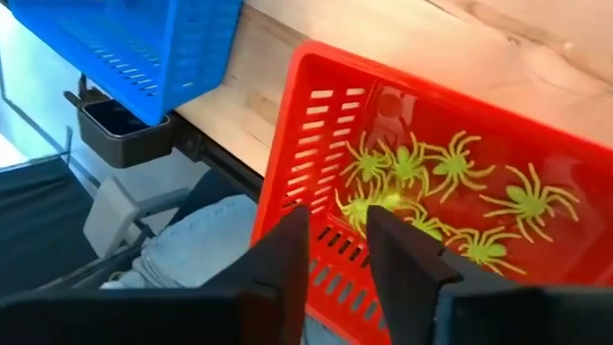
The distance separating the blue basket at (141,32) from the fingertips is 217 mm.
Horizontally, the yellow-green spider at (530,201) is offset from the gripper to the right.
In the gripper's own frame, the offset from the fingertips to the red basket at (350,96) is 8 mm to the right, 31 mm up and 60 mm forward.
